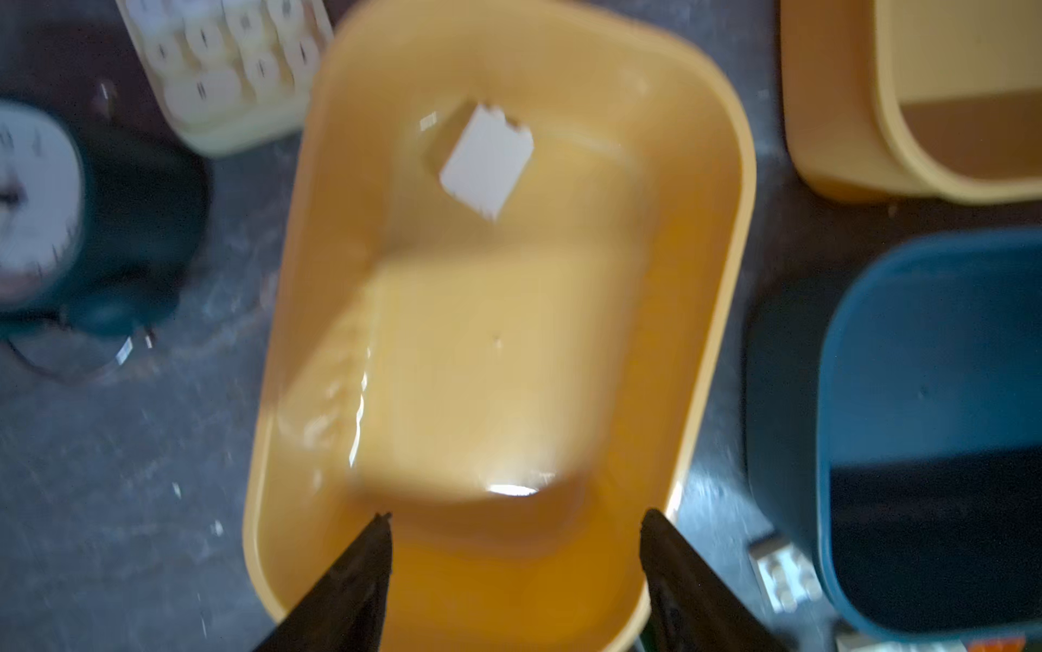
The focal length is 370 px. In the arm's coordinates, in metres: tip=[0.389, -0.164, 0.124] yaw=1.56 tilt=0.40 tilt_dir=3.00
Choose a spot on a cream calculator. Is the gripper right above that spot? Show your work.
Cream calculator: pixel (226, 69)
Where the gripper would land: (506, 406)
Offset right in the picture ≈ -0.122 m
Offset up in the picture ≈ 0.149 m
Picture right, in the arm's axes = (cos(yaw), sin(yaw)) = (cos(1.56), sin(1.56)) = (0.011, 1.000)
Picture up, in the arm's axes = (-sin(yaw), cos(yaw)) = (-1.000, 0.011)
Move = offset right · picture right + offset up · picture up = -0.122 · (0.011, 1.000) + 0.149 · (-1.000, 0.011) = (-0.150, -0.120) m
Target = tip + move = (0.389, -0.164) + (-0.150, -0.120) = (0.239, -0.284) m
Distance to move = √((-0.150)² + (-0.120)²) = 0.192 m
Lined up (within 0.02 m)? 0.192 ≥ 0.02, so no
